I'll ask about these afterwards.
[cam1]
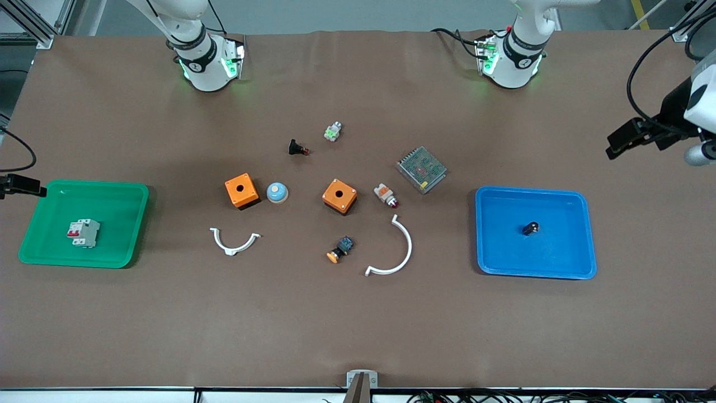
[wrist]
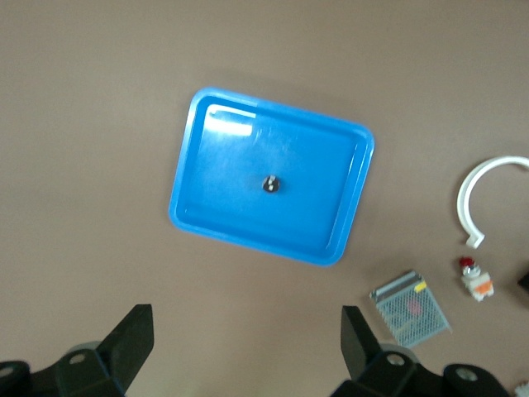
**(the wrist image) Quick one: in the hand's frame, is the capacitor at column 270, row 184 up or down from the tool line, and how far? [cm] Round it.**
6 centimetres up.

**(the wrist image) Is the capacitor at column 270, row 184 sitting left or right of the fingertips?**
Right.

